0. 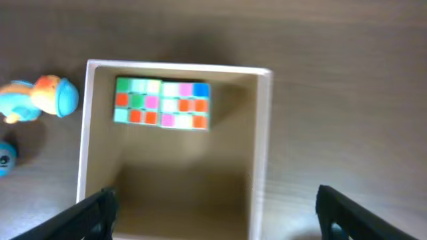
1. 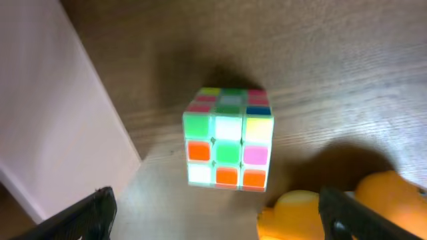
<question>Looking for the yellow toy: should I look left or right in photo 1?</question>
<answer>right</answer>
